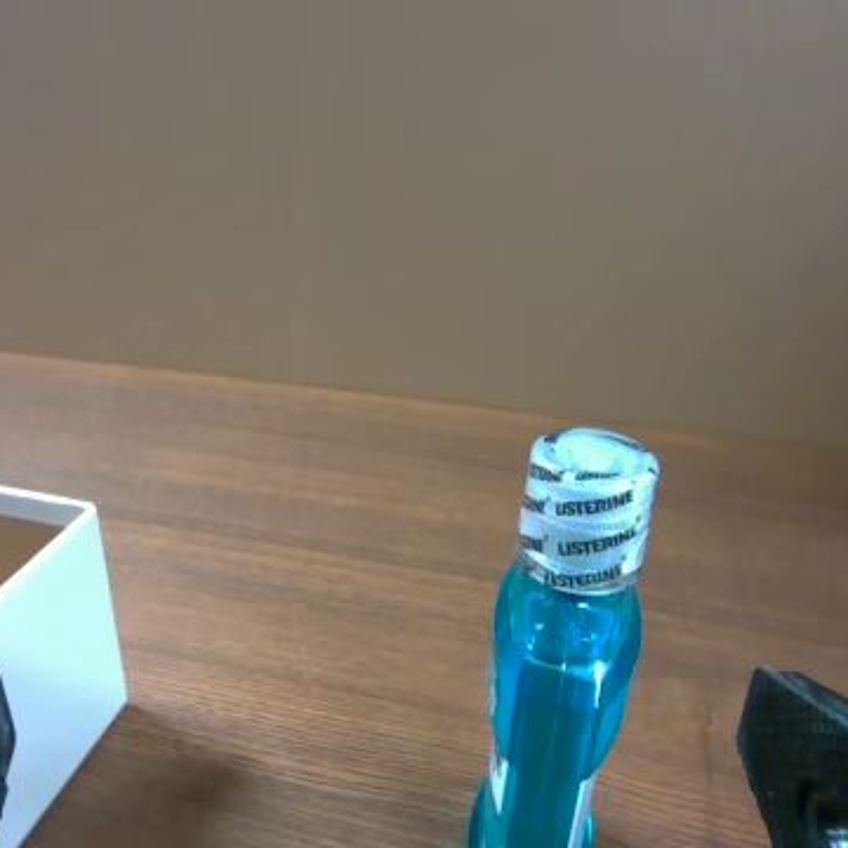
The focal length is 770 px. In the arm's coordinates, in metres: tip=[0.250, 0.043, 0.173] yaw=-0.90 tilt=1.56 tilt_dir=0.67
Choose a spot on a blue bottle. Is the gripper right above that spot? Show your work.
Blue bottle: at (568, 627)
Spot straight below the gripper: below the image
Error right in the image ≈ 0.043 m
Error up in the image ≈ 0.072 m
Image right, in the arm's axes = (cos(yaw), sin(yaw)) = (cos(-0.90), sin(-0.90)) = (0.622, -0.783)
Image up, in the arm's axes = (-sin(yaw), cos(yaw)) = (0.783, 0.622)
Move = error right × image right + error up × image up = 0.043 × (0.622, -0.783) + 0.072 × (0.783, 0.622) = (0.083, 0.011) m
Goal = tip + move = (0.250, 0.043) + (0.083, 0.011) = (0.333, 0.054) m
Distance to move = √(0.083² + 0.011²) = 0.084 m
Lined up (within 0.02 m)? 0.084 ≥ 0.02, so no
